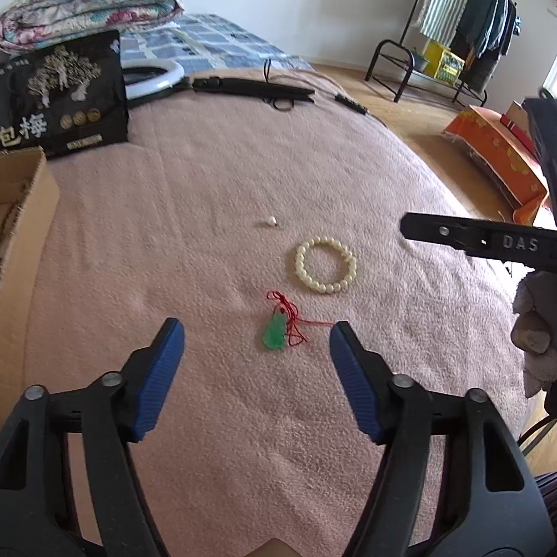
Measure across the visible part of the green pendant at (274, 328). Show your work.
Real span ≈ 3.0 cm
Edge pixels: (273, 349), (276, 311)
Apparent span = √((276 - 273)² + (349 - 311)²) = 38 px
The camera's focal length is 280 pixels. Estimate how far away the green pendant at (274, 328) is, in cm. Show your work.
Depth = focal length × real span / apparent span = 280 × 3.0 / 38 = 22.1 cm
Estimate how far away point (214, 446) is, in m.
0.157
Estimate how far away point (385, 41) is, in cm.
131.3
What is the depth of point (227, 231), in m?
0.259
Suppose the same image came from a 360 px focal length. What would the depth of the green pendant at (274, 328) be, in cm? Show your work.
Depth = focal length × real span / apparent span = 360 × 3.0 / 38 = 28.4 cm
